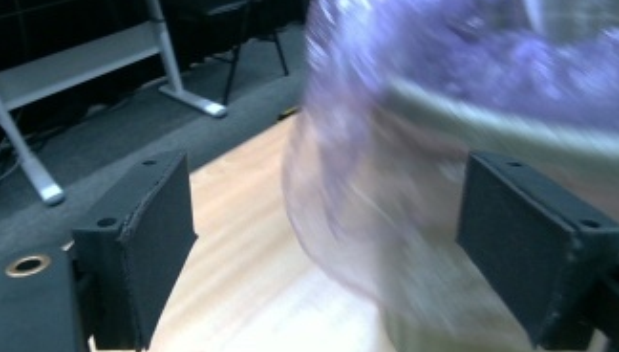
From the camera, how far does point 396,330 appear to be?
0.264 m

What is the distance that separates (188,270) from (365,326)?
14.8 cm

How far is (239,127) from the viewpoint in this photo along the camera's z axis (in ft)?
5.888

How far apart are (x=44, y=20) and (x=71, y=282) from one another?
1.994m

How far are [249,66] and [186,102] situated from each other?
0.517 meters

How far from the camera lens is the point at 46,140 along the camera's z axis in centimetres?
180.0

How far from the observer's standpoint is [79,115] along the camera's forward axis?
191.4 cm

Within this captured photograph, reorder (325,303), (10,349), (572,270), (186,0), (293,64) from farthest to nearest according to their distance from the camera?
(293,64) > (186,0) > (325,303) > (572,270) > (10,349)

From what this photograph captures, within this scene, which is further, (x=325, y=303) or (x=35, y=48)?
(x=35, y=48)

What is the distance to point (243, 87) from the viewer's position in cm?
210.5

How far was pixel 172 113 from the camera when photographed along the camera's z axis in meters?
1.929

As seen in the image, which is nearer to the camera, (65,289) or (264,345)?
(65,289)

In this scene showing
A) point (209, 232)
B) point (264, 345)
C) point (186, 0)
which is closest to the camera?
point (264, 345)

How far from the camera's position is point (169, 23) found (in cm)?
202.0

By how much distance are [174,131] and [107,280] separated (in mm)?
1831

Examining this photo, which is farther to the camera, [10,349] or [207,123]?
[207,123]

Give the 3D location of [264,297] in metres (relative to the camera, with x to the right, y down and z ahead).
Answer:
(-0.034, 0.091, 0.310)

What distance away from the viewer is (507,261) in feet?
0.288

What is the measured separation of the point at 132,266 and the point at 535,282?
0.074 m

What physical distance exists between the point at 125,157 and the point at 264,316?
155.1 cm

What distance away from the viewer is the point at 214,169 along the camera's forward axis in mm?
449

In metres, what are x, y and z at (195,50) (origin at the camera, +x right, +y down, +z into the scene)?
(-0.619, -0.681, 2.215)

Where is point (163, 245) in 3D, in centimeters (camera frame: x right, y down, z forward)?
(-3.1, 1.5, 8.5)
